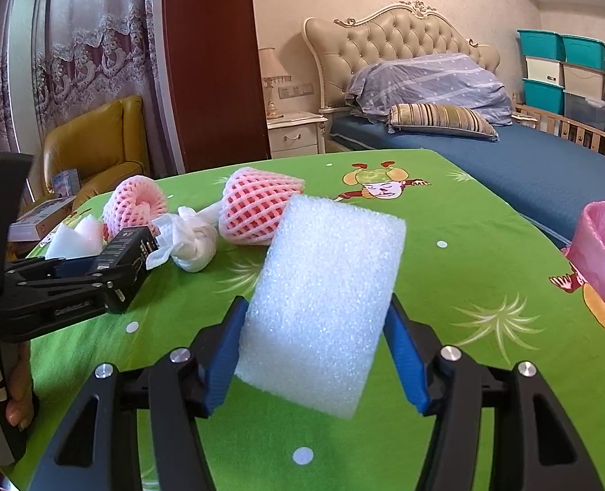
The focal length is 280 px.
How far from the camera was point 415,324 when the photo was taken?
8.9cm

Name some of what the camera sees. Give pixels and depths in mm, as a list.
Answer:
- yellow armchair (93,149): 1229 mm
- white foam block (324,306): 97 mm
- bed (518,162): 772 mm

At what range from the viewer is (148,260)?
202 mm

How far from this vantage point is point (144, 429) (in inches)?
4.60

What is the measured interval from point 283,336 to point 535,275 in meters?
0.222

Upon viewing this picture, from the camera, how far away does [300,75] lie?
172.8 centimetres

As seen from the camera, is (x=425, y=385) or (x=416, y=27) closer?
(x=425, y=385)

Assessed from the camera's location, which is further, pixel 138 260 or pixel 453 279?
pixel 138 260

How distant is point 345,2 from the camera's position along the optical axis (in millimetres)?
1477

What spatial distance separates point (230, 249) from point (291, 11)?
205.8cm

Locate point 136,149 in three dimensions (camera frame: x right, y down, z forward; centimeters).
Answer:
(-100.6, -56.0, 137.1)

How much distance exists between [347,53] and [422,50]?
0.687 m

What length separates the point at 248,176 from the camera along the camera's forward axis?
24.0 cm

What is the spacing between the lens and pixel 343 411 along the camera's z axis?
92mm

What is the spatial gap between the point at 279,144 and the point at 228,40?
1.008 m

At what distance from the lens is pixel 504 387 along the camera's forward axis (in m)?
0.057

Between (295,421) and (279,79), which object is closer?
(295,421)

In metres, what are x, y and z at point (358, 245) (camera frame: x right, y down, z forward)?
(0.021, 0.000, 0.100)
